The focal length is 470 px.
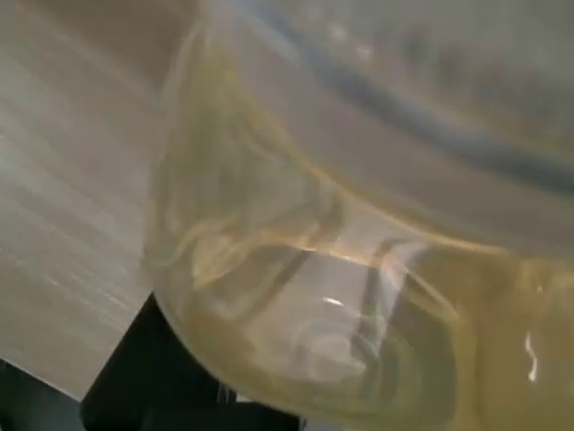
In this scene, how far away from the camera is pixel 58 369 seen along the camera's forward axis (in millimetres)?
388

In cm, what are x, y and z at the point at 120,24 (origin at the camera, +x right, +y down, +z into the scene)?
(-17.6, -20.3, 50.5)

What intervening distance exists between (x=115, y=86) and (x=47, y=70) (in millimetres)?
61

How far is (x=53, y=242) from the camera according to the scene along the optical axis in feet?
1.36

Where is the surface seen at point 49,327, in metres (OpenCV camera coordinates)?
(-0.190, 0.090, 0.394)

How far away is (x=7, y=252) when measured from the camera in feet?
1.31

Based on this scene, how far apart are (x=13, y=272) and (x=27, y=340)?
0.185ft

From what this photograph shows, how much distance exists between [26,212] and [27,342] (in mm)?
107

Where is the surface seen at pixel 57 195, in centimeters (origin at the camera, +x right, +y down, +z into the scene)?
(-20.1, -1.8, 42.8)

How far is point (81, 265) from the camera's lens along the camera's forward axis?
41.7cm

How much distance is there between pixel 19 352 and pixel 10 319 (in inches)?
1.05

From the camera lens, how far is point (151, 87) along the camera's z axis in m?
0.49

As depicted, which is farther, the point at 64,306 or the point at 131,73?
the point at 131,73

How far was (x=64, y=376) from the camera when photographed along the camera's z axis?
387mm

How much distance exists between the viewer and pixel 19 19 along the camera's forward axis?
0.47 metres

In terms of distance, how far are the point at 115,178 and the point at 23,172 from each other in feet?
0.24

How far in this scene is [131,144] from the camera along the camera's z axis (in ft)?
1.53

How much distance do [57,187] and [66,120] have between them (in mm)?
68

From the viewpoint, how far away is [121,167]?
45.6 cm
